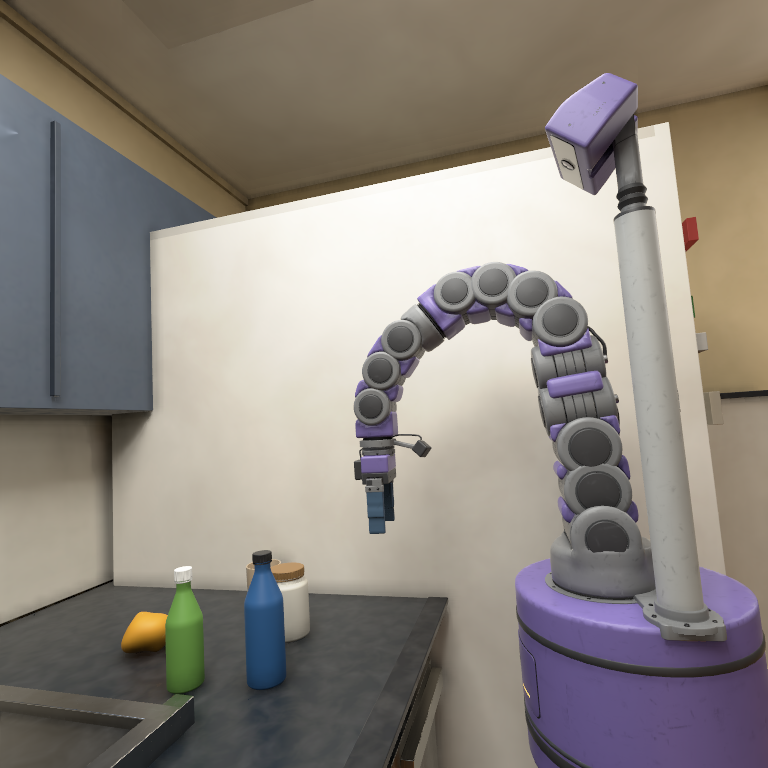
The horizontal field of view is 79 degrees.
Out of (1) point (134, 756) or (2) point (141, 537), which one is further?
(2) point (141, 537)

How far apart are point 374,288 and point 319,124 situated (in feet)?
4.002

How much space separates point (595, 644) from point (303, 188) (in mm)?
2518

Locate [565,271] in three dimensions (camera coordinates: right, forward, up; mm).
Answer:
(438, 1119, 272)

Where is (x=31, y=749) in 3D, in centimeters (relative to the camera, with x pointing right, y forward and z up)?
(-48.3, 63.5, -50.1)

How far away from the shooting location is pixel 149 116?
1928mm

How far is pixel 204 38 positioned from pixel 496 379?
151.8 cm

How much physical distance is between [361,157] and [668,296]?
5.724 feet

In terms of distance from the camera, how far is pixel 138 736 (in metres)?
0.621

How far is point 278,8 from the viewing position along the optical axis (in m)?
1.409

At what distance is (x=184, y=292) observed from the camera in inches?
56.01

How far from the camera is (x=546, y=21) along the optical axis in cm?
158.8

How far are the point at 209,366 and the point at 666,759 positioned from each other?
129.3cm

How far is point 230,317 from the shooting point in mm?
1371

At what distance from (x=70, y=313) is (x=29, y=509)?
0.539 meters

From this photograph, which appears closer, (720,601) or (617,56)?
(720,601)

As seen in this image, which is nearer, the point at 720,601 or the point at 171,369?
the point at 720,601

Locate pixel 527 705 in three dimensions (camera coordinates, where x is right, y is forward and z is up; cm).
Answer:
(22.9, 74.0, -51.3)

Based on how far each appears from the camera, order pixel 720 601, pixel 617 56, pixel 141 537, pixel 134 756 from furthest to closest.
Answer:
pixel 617 56, pixel 141 537, pixel 720 601, pixel 134 756

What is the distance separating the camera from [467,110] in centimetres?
201.7

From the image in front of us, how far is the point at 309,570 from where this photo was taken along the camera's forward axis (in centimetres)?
124.7

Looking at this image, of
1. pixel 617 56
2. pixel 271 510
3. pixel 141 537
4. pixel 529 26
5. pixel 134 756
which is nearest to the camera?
pixel 134 756

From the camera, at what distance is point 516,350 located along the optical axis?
3.733 ft
